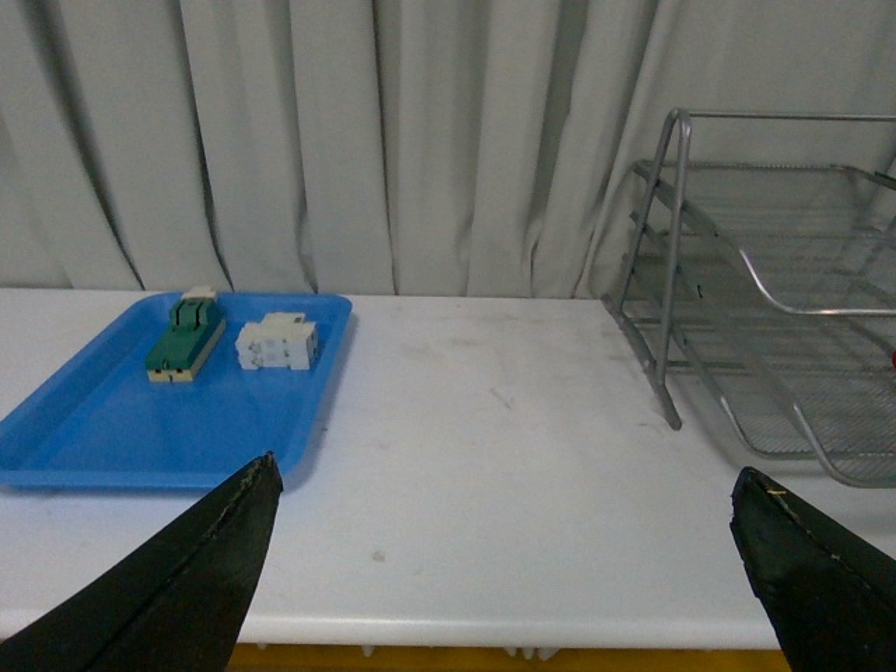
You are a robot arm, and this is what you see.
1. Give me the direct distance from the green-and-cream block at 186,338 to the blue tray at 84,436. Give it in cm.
About 13.5 cm.
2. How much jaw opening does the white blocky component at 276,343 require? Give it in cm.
Looks like 8.3 cm.
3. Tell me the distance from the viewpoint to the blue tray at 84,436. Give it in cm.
I'd estimate 50.2 cm.
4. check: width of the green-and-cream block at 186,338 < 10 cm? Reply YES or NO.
YES
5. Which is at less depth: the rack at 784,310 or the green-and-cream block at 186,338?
Closer: the rack
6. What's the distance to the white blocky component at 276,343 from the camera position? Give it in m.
The white blocky component at 276,343 sits about 0.580 m away.
